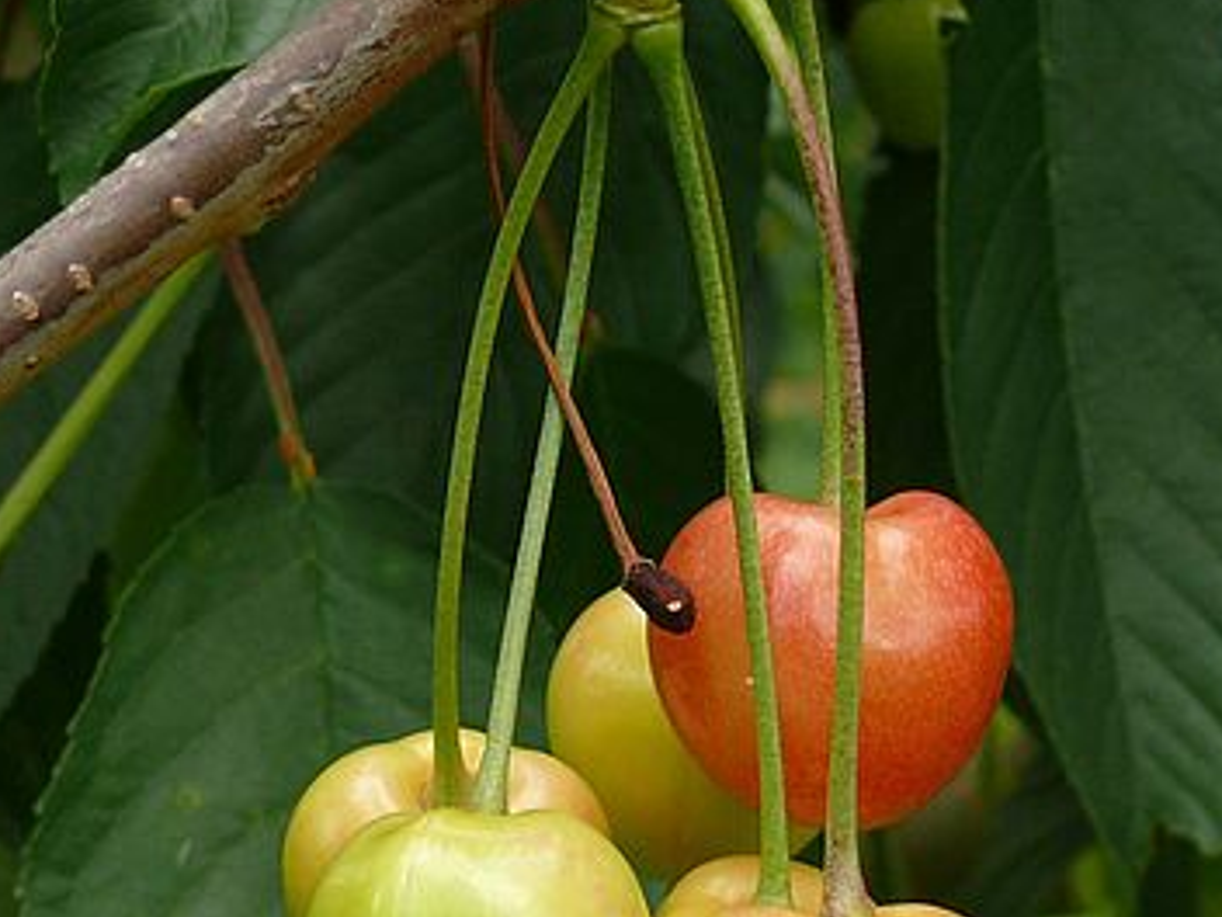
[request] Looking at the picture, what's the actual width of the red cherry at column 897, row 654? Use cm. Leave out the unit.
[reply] 1.9
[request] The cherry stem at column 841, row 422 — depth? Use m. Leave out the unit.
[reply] 0.260
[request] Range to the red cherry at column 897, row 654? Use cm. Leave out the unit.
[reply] 26.8
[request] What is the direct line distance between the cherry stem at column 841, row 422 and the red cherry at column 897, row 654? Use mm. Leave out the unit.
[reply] 15
